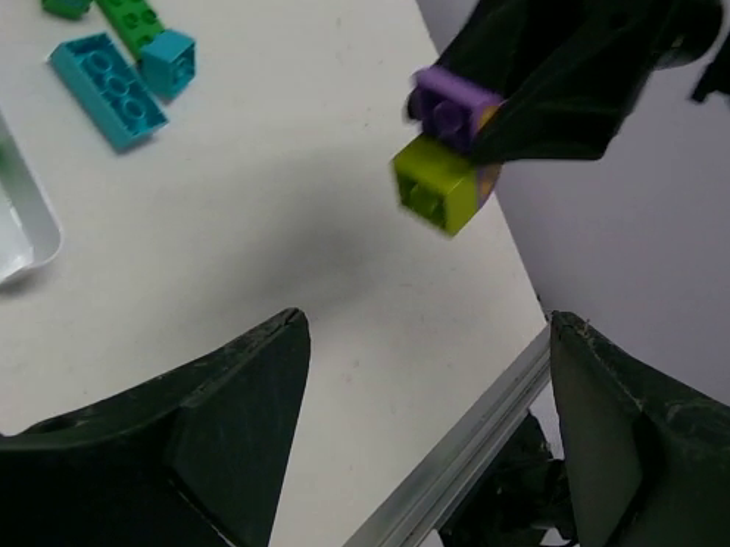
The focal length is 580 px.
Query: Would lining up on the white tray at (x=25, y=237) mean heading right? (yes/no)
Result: no
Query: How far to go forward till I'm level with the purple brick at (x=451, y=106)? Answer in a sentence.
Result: Measured along the approach axis, the fingertips are short of the purple brick at (x=451, y=106) by 11.5 cm.
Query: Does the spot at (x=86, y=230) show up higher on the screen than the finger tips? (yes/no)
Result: Yes.
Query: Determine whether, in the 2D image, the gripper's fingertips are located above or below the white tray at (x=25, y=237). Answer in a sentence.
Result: In the 2D image, the gripper's fingertips are below the white tray at (x=25, y=237).
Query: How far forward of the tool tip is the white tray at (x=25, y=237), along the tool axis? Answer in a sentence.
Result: Projected onto the approach axis, the distance from the fingertips to the white tray at (x=25, y=237) comes to 12.0 cm.
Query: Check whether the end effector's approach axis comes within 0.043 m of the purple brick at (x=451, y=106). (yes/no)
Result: yes
